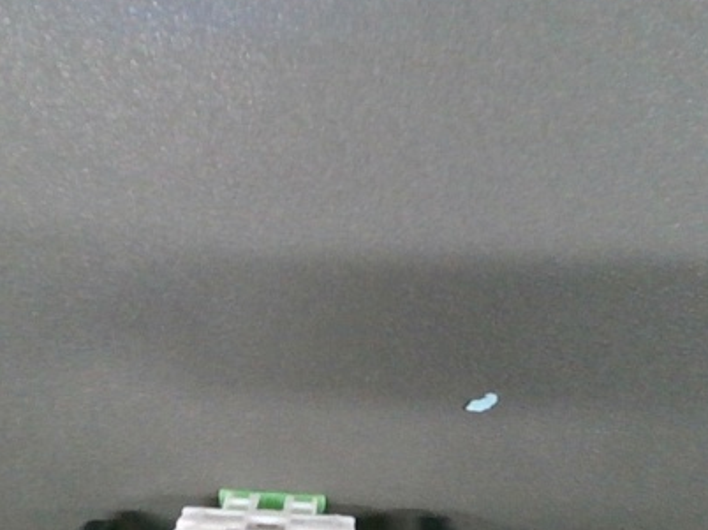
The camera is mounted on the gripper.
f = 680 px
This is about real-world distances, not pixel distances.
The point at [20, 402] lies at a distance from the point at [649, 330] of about 5.4 inches.
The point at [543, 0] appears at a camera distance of 5.4 inches.
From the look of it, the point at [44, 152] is 5.4 inches from the camera.
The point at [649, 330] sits 5.8 inches from the camera.
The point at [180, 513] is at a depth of 5.9 inches.
